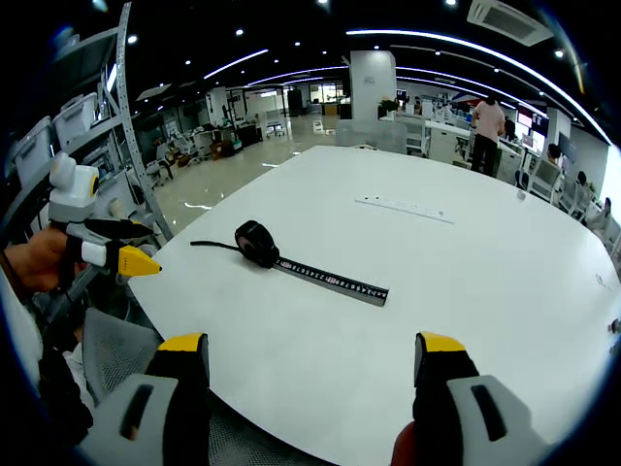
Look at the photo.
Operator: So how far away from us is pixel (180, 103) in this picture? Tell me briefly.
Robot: The camera is separated from pixel (180, 103) by 4.169 metres.
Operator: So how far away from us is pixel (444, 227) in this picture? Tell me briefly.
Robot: The camera is separated from pixel (444, 227) by 0.467 metres.
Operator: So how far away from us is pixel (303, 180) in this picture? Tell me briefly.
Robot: The camera is separated from pixel (303, 180) by 0.749 metres.
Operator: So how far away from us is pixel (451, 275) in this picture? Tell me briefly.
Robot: The camera is separated from pixel (451, 275) by 0.348 metres.
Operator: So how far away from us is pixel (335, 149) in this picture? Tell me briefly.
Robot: The camera is separated from pixel (335, 149) by 1.069 metres.
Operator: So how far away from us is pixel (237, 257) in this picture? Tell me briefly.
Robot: The camera is separated from pixel (237, 257) by 0.443 metres.
